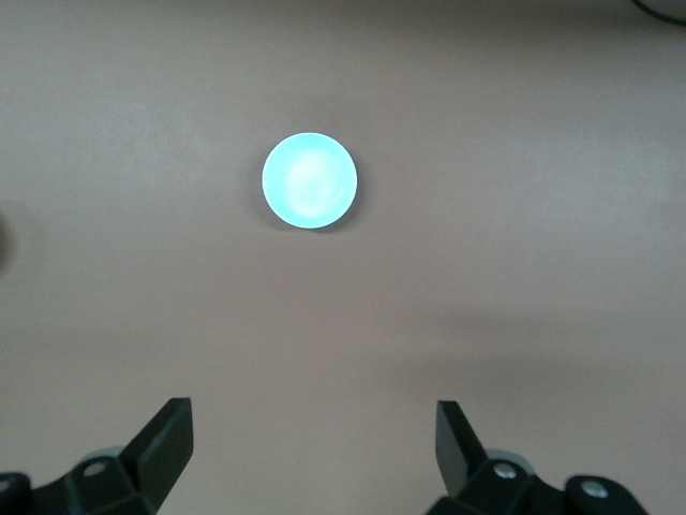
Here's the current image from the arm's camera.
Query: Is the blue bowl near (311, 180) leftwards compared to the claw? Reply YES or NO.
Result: YES
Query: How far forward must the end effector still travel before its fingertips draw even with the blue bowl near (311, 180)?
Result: about 41.9 cm
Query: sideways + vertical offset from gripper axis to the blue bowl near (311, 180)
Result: left 3.2 cm and up 11.9 cm
